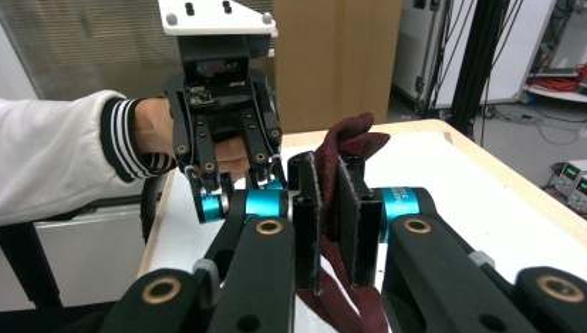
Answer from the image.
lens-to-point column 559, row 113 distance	92 inches
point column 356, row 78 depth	78 inches
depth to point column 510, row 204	17 inches
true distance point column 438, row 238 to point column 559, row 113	120 inches
